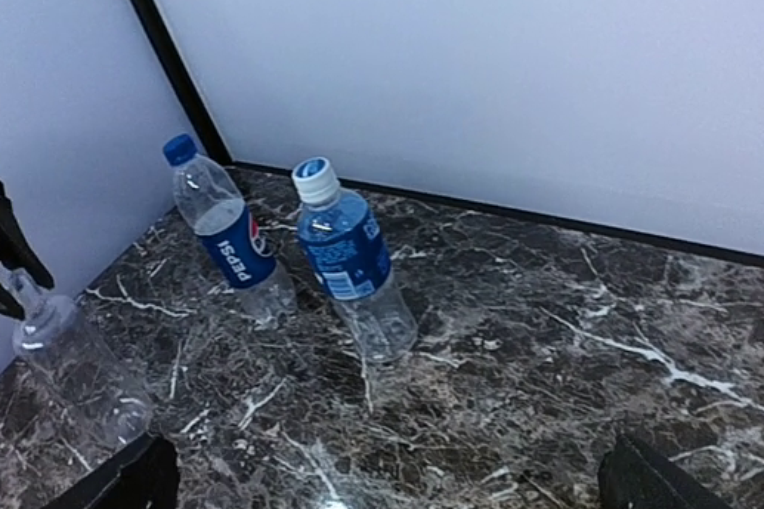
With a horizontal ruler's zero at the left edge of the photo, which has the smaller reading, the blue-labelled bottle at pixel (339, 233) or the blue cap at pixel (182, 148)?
The blue cap
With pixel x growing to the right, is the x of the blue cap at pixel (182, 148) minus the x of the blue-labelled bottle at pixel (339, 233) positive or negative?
Negative
